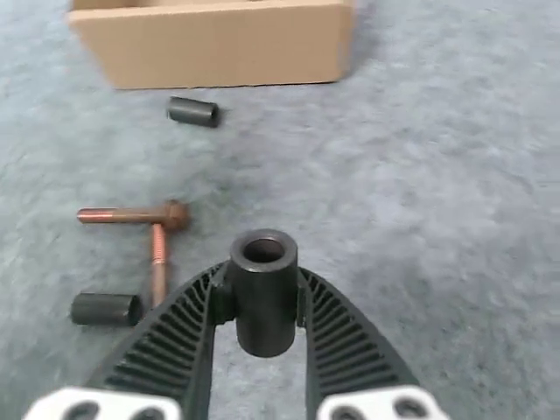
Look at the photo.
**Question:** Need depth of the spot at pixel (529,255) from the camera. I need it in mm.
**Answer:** 235

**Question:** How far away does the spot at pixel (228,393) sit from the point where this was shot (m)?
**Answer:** 0.214

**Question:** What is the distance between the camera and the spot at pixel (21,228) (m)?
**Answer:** 0.268

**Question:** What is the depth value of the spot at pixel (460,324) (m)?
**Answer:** 0.220

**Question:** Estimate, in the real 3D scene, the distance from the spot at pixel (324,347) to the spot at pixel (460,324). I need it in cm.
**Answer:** 15.7

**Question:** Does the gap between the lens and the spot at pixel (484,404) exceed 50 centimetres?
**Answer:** nope

